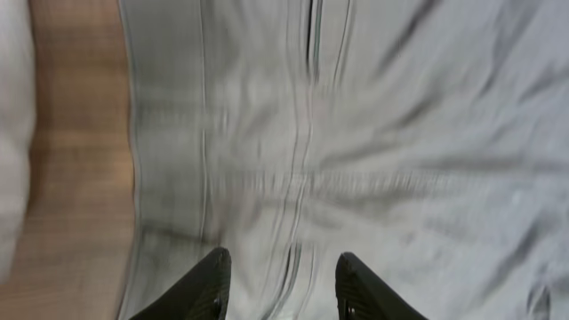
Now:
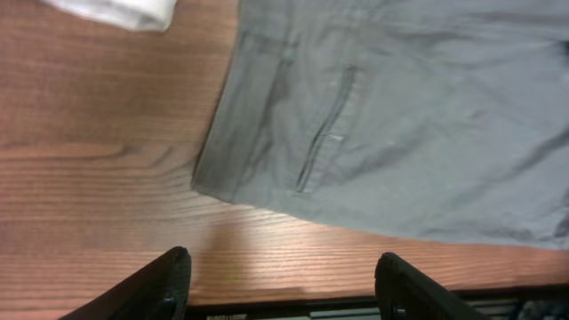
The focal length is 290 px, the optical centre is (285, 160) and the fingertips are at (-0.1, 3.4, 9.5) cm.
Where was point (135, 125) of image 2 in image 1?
out of view
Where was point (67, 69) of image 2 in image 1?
out of view
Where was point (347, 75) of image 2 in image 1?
[290, 254]
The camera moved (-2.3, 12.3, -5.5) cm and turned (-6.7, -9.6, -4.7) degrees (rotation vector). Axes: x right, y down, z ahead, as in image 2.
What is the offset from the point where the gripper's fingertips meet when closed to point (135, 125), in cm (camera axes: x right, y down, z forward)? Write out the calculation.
Match in image 1: out of view, so can't triangulate
Depth by eye: about 25.7 cm
Right of the camera = (x - centre x) * depth / focal length = (135 - 285) * 25.7 / 290 = -13.3 cm
Down from the camera = (y - centre y) * depth / focal length = (125 - 160) * 25.7 / 290 = -3.1 cm
From the fingertips = (right, down, depth) - fingertips = (-13.3, -3.1, 25.7) - (-0.1, 3.4, 9.5) = (-13.2, -6.5, 16.2) cm
Between the fingers? no
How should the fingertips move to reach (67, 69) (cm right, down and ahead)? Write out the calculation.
Match in image 1: out of view, so can't triangulate
Depth by eye: about 23.2 cm
Right of the camera: about -17.7 cm
Down from the camera: about -7.4 cm
From the fingertips = (right, down, depth) - fingertips = (-17.7, -7.4, 23.2) - (-0.1, 3.4, 9.5) = (-17.6, -10.8, 13.7) cm
Between the fingers? no
